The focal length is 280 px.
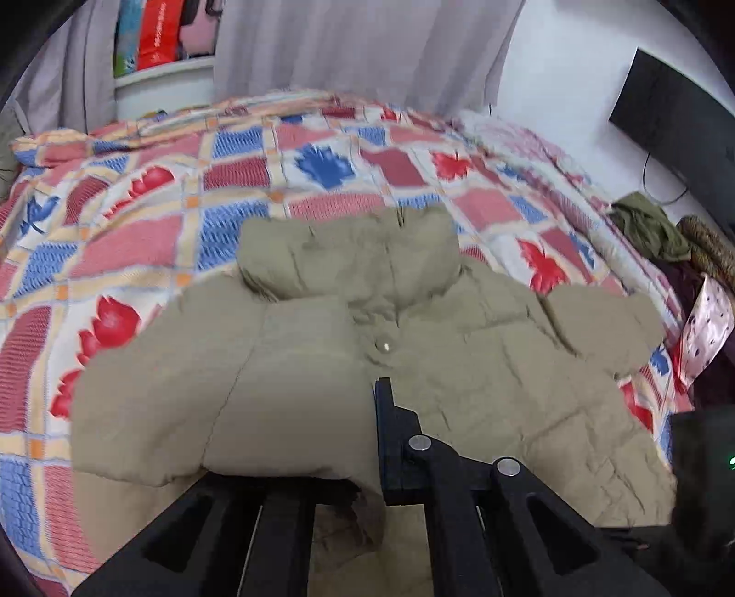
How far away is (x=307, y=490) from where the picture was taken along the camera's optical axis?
61 millimetres

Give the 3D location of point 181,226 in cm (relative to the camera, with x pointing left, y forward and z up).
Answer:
(22.3, 27.2, 10.4)

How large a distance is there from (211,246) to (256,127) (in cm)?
34.4

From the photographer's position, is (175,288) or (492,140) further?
(492,140)

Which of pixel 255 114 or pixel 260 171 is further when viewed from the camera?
pixel 255 114

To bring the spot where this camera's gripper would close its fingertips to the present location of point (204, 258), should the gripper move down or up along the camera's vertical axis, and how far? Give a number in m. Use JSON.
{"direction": "up", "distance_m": 0.097}

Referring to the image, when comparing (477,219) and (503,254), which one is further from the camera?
(477,219)

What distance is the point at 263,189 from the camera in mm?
337

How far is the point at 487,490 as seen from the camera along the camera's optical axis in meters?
0.061

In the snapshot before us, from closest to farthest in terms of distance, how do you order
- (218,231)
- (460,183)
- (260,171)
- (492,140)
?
(218,231) → (260,171) → (460,183) → (492,140)

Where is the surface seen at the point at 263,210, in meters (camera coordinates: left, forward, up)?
(0.136, 0.329, 0.133)

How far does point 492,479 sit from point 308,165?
0.467m

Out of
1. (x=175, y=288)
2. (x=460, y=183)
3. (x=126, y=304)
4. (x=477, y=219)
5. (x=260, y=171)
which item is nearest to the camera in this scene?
(x=126, y=304)

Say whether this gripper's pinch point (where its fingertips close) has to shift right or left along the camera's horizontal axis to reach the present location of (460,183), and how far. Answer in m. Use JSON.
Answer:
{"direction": "right", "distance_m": 0.181}

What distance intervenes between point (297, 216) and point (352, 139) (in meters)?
0.299

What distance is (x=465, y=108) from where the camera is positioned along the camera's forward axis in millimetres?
856

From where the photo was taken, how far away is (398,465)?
7.2cm

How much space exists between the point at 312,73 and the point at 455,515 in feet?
2.907

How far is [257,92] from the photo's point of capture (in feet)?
1.783

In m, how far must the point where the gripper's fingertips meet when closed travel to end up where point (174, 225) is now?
0.304

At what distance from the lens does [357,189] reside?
0.418m

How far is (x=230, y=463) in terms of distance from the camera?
2.41 inches

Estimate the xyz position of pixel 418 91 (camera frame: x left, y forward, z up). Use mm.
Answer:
(-168, 748, 772)

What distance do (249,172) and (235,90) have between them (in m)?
0.480

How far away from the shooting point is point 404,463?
73 millimetres

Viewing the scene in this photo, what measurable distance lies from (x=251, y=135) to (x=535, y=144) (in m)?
0.939

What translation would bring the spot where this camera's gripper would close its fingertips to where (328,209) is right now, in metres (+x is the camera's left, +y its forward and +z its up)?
(0.057, 0.238, 0.178)
